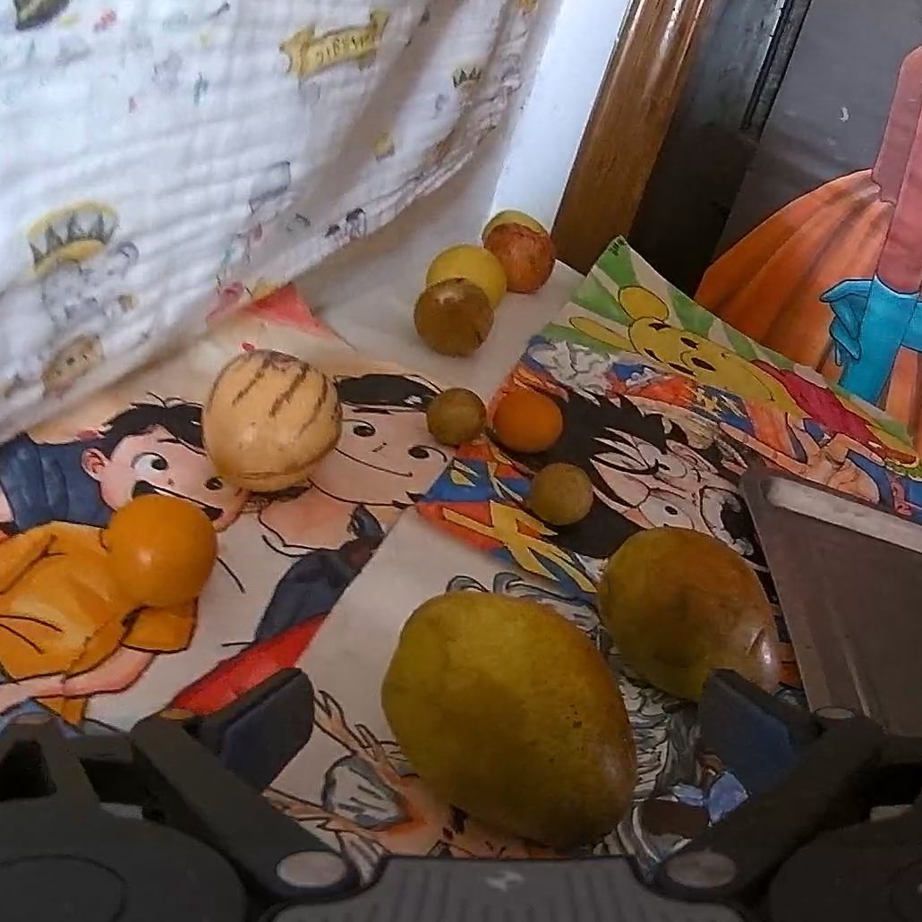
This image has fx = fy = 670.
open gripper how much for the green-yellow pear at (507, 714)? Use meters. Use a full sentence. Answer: A grasp on the green-yellow pear at (507, 714) requires a jaw opening of about 0.063 meters.
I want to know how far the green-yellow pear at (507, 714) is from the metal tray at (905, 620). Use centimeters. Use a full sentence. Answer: The actual distance between the green-yellow pear at (507, 714) and the metal tray at (905, 620) is close to 27.4 centimeters.
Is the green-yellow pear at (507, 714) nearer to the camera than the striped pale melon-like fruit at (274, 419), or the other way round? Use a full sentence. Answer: Weighing the striped pale melon-like fruit at (274, 419) against the green-yellow pear at (507, 714) for camera distance, the nearer is the green-yellow pear.
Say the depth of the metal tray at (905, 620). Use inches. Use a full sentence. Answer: From where the picture was taken, the metal tray at (905, 620) is about 12.1 inches away.
